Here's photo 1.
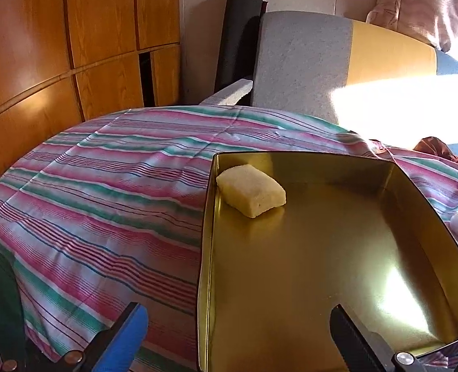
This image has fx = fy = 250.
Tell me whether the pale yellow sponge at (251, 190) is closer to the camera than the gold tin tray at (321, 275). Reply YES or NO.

NO

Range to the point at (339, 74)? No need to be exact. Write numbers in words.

eighty-seven centimetres

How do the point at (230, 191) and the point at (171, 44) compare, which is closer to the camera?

the point at (230, 191)

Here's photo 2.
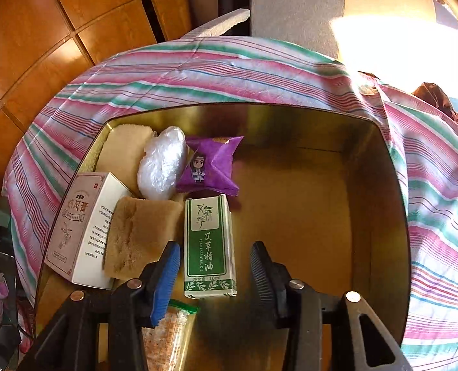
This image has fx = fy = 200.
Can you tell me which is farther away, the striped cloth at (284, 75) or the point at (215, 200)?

the striped cloth at (284, 75)

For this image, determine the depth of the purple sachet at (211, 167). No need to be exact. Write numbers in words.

fifteen centimetres

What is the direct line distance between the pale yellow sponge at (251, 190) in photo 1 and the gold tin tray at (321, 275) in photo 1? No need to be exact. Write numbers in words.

twelve centimetres

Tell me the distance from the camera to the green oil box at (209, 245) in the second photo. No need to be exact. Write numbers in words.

twelve centimetres

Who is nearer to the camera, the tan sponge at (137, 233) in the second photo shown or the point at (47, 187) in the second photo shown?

the tan sponge at (137, 233) in the second photo shown

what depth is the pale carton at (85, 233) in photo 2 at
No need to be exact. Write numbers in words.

twelve centimetres

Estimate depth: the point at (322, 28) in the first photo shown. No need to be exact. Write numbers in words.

eighty-three centimetres

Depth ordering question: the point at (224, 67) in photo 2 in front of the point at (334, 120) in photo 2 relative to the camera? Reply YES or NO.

NO

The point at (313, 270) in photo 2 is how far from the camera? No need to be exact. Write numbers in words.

fourteen centimetres

